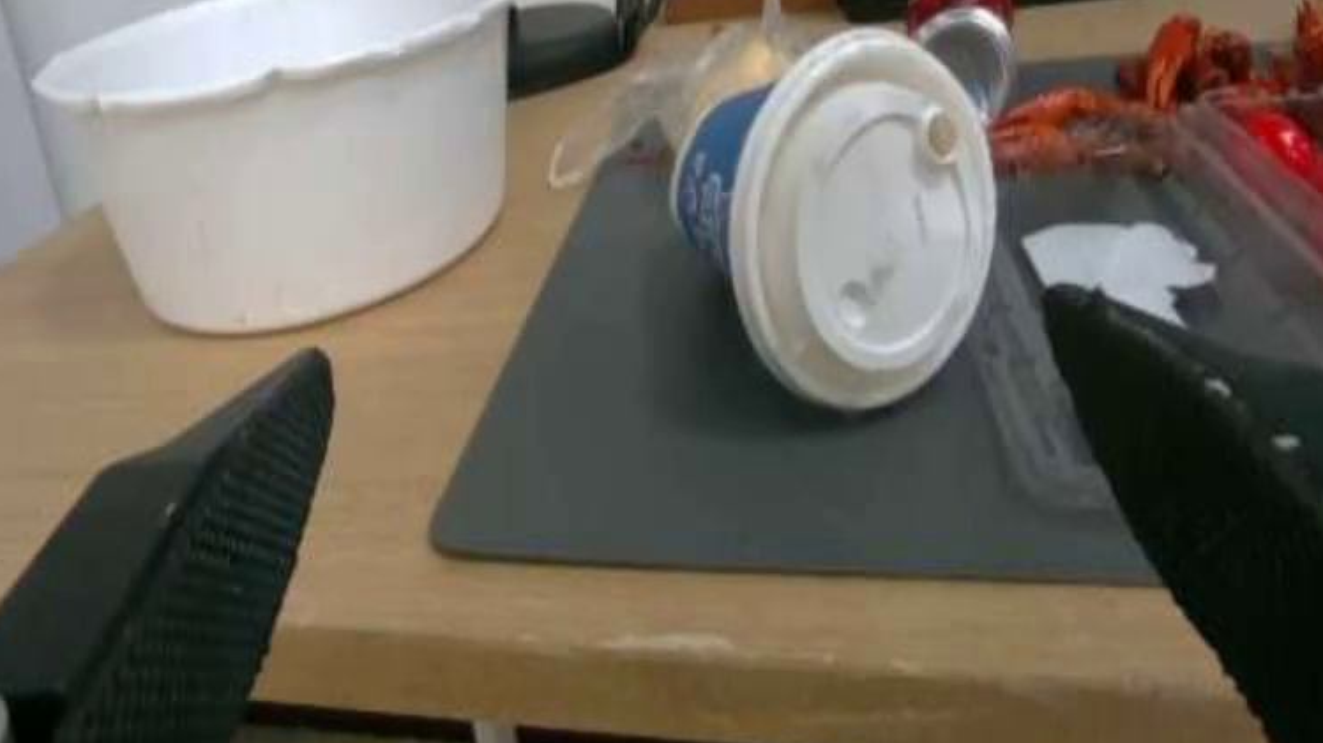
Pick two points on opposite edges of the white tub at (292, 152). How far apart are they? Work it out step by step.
Physical size ≈ 18.3 cm
Edges: (105, 202), (504, 96)
Size in the image = √((504 - 105)² + (202 - 96)²) = 413 px
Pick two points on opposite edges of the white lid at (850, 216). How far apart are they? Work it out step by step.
Physical size ≈ 8.2 cm
Edges: (735, 198), (991, 240)
Size in the image = √((991 - 735)² + (240 - 198)²) = 259 px
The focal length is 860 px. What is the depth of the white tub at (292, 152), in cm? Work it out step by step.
Distance = focal length · physical size / size in the image = 860 · 18.3 / 413 = 38.1 cm
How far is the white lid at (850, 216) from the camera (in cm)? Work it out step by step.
Distance = focal length · physical size / size in the image = 860 · 8.2 / 259 = 27.2 cm
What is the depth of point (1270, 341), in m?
0.265
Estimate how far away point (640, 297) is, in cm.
36.7
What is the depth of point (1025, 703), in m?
0.196
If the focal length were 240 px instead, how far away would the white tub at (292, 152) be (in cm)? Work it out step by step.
Distance = focal length · physical size / size in the image = 240 · 18.3 / 413 = 10.6 cm
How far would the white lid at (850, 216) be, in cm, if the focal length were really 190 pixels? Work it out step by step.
Distance = focal length · physical size / size in the image = 190 · 8.2 / 259 = 6.0 cm
